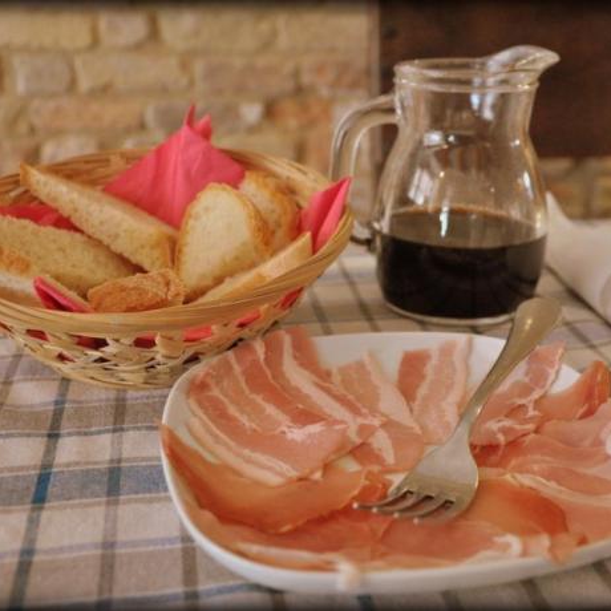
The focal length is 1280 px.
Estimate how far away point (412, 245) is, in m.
0.81
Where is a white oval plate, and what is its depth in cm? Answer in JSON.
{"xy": [408, 575], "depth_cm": 53.9}
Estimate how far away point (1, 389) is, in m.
0.73
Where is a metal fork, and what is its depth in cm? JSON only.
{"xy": [454, 457], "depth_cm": 62.5}
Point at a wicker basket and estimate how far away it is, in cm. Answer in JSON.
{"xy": [149, 330], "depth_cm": 65.1}
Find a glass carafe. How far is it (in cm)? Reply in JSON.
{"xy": [456, 186], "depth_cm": 81.1}
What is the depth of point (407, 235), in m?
0.82
